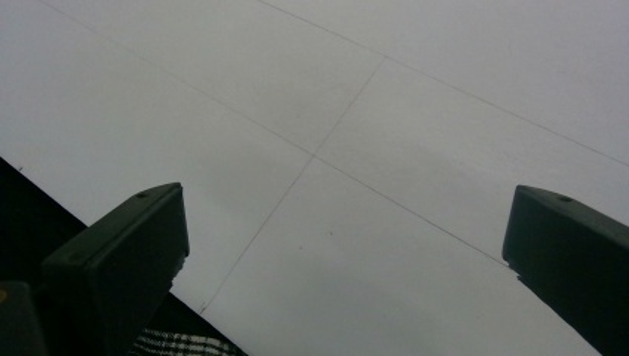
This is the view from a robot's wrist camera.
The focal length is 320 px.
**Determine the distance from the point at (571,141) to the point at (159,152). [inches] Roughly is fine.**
about 10 in

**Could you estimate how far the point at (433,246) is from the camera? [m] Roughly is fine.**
about 0.18 m

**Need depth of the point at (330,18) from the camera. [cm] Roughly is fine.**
about 25 cm

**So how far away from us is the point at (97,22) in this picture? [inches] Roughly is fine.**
about 10 in

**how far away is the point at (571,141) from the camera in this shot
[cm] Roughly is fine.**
about 20 cm

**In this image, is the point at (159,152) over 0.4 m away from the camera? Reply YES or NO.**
NO

